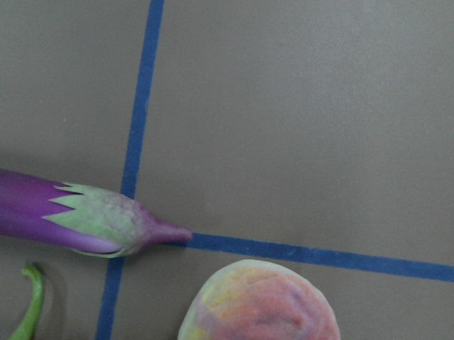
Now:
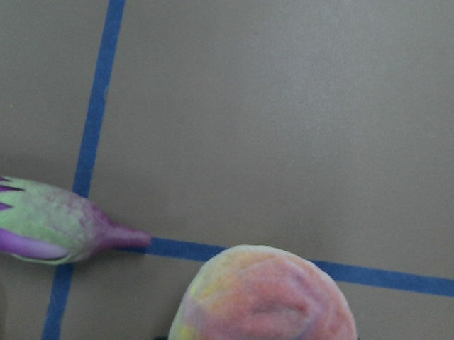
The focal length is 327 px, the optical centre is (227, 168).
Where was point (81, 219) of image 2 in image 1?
[132, 218]
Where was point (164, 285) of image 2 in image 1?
[203, 277]
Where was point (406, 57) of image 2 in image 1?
[426, 59]
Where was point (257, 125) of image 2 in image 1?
[284, 129]
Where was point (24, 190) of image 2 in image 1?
[83, 194]
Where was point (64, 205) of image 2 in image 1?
[117, 206]
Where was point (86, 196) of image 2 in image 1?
[133, 197]
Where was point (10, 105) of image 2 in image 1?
[65, 119]
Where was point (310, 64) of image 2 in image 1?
[333, 70]
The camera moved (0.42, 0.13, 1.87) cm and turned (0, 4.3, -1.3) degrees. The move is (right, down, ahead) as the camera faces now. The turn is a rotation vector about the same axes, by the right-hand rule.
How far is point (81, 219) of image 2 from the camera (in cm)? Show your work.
Same point in image 1: (132, 218)
Lens distortion: small
Corrected for the turn = (132, 218) rotated by (0, -4.3, 1.3) degrees = (104, 217)
Disparity in x = 104 − 81 = 23 px
Pixels from centre = 104 − 227 = -123 px
Depth = (focal length × move right − pixels from centre × move ahead) / disparity = (327 × 0.42 − (-123) × 1.87) / 23 = (137.34 − (-230.01)) / 23 = 367.35 / 23 = 16.0 cm
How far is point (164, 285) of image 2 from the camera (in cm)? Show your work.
Same point in image 1: (203, 277)
Lens distortion: small
Corrected for the turn = (203, 277) rotated by (0, -4.3, 1.3) degrees = (176, 277)
Disparity in x = 176 − 164 = 12 px
Pixels from centre = 176 − 227 = -51 px
Depth = (focal length × move right − pixels from centre × move ahead) / disparity = (327 × 0.42 − (-51) × 1.87) / 12 = (137.34 − (-95.37)) / 12 = 232.71 / 12 = 19.4 cm
